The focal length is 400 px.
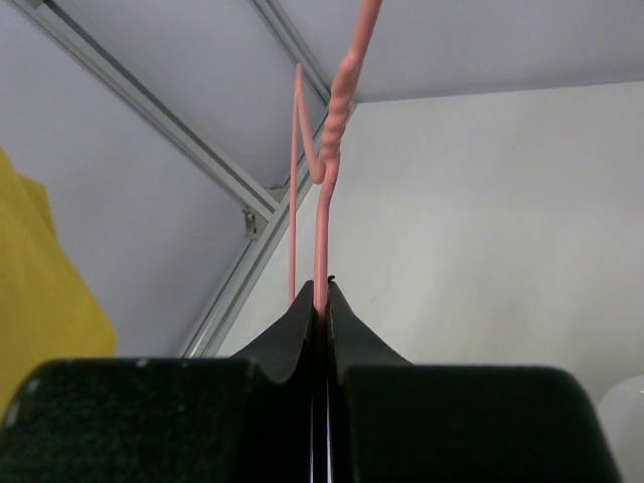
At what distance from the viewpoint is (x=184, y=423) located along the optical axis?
0.032 m

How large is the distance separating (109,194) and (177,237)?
12.7 centimetres

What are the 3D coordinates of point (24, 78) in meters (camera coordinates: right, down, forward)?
(-0.368, -0.201, 0.474)

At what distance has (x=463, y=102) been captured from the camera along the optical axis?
643 mm

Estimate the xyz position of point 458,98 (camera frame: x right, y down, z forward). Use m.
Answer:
(0.221, -0.244, 0.655)

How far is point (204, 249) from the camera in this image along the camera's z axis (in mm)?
697

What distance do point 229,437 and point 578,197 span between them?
1.675ft

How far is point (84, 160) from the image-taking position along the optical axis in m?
0.537

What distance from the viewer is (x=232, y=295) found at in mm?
658

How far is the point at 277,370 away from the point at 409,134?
0.656 meters

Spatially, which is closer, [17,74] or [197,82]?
[17,74]

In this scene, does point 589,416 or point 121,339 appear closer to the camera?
point 589,416

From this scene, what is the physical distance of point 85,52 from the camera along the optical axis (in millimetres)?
466

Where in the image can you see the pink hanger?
(322, 236)

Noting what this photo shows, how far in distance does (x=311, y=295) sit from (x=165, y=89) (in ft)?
1.945

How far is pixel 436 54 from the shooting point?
0.621 metres

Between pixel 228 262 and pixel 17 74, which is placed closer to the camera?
pixel 17 74

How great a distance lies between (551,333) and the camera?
1.252 ft
